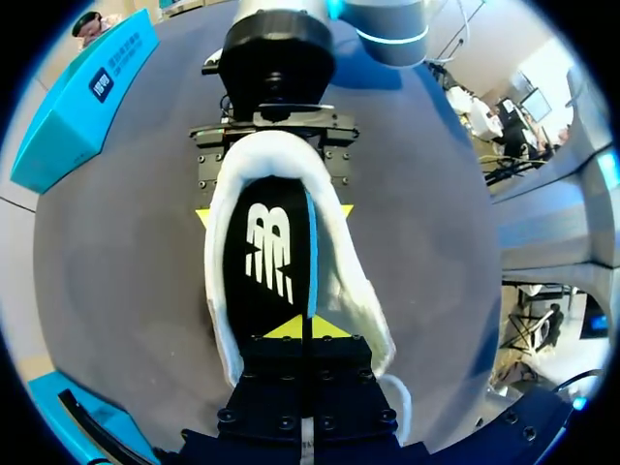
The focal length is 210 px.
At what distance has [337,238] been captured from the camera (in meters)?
0.110

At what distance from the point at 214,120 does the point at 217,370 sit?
0.285 meters

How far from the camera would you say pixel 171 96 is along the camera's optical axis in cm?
20.1

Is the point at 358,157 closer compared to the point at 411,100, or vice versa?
the point at 358,157

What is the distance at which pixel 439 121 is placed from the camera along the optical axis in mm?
258

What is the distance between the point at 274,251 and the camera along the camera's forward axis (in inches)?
4.27

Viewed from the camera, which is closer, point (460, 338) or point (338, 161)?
point (338, 161)

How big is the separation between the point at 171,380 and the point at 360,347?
8.95 inches

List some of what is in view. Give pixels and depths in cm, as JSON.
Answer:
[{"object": "black insole", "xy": [263, 263], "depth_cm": 10.9}]

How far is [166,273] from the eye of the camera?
17.2 centimetres

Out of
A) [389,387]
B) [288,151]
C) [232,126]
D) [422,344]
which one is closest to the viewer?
[288,151]

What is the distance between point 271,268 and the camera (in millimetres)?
109

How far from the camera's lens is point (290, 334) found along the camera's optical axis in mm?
91

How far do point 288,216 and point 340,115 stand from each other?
0.092 meters

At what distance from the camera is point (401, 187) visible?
22.2 cm

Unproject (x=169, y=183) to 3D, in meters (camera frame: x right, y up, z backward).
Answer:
(-0.157, 0.060, -0.186)

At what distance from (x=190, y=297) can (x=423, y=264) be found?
0.257 m

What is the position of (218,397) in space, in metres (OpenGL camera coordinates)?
(-0.100, -0.178, -0.158)
